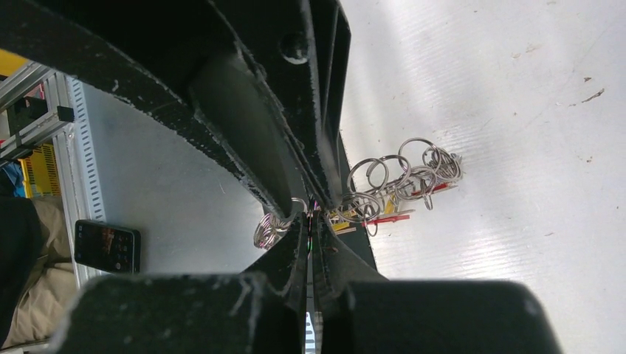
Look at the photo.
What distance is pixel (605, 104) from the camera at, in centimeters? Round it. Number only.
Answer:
27
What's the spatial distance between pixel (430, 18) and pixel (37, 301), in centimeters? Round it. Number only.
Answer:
86
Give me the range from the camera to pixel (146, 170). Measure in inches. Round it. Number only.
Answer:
20
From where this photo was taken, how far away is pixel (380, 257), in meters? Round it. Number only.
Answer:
0.35
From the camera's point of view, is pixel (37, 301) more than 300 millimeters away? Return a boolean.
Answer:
true
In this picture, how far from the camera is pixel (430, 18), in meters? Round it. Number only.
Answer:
0.33
